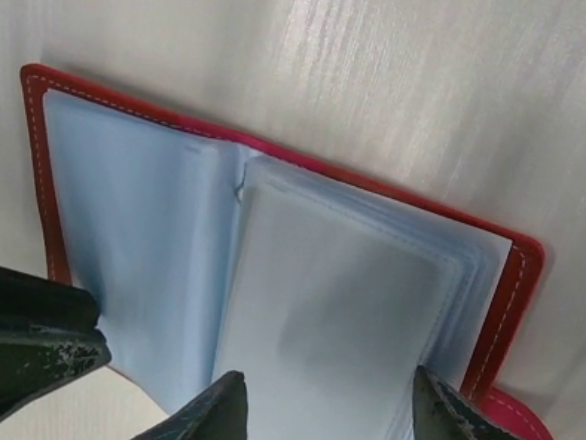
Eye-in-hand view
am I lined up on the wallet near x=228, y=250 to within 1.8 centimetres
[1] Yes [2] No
[2]
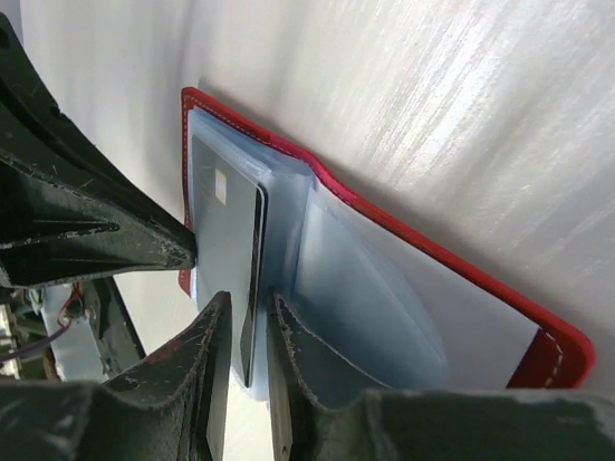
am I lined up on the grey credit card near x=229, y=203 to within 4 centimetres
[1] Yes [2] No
[1]
